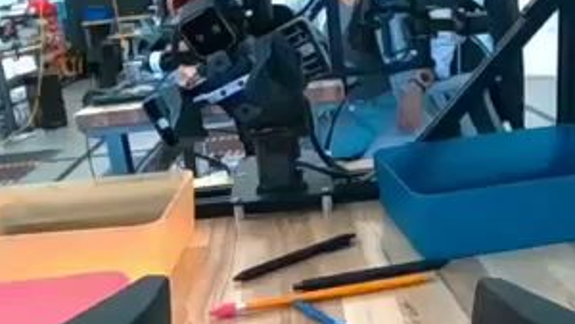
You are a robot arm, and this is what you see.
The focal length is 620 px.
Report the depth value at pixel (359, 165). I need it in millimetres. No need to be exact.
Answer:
It's 827mm away.
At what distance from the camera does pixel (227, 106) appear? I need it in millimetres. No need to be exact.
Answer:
Estimated at 715mm.
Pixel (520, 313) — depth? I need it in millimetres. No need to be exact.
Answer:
90mm, roughly.
